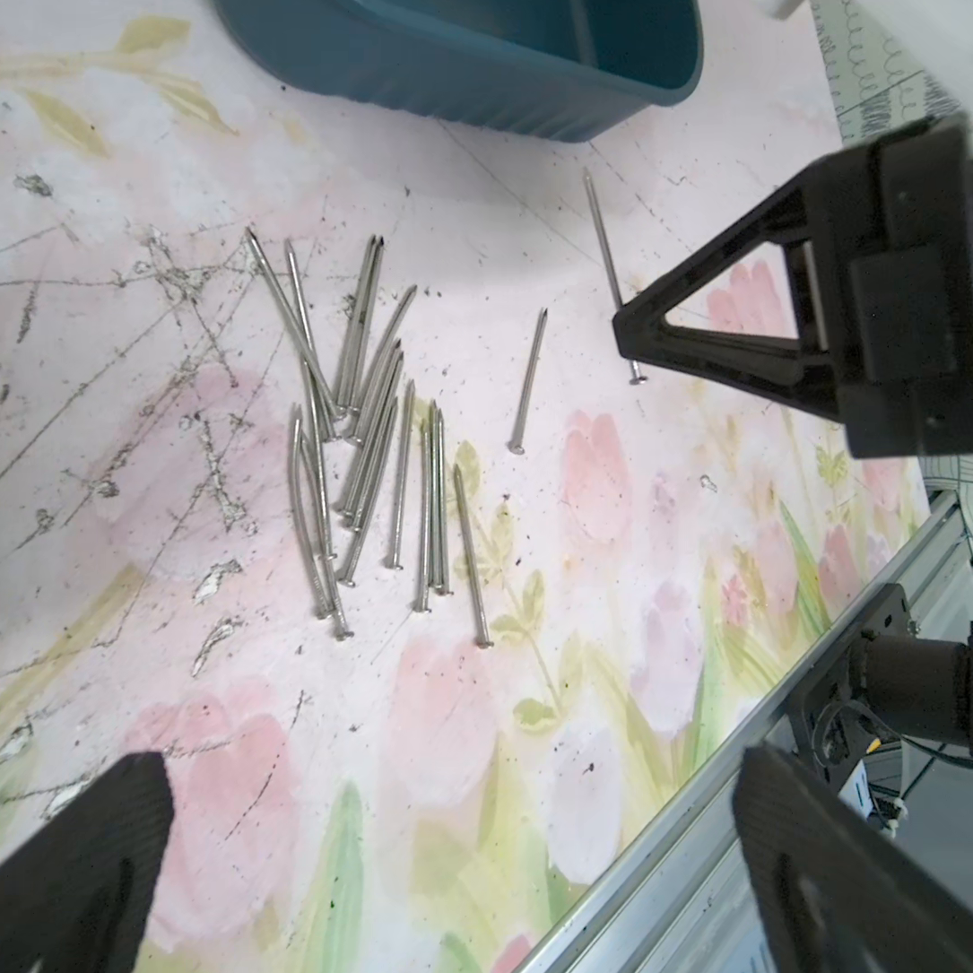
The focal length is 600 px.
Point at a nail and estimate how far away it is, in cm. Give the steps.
Position in the image: (514, 444)
Opposite edges: (515, 453), (539, 312)
Size in the image = sqrt((539 - 515)^2 + (453 - 312)^2) = 143 px
Physical size: about 7.1 cm
Distance from the camera = focal length * physical size / size in the image = 600 * 7.1 / 143 = 29.8 cm
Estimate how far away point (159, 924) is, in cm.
18.3
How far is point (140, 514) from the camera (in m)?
0.194
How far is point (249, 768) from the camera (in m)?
0.204
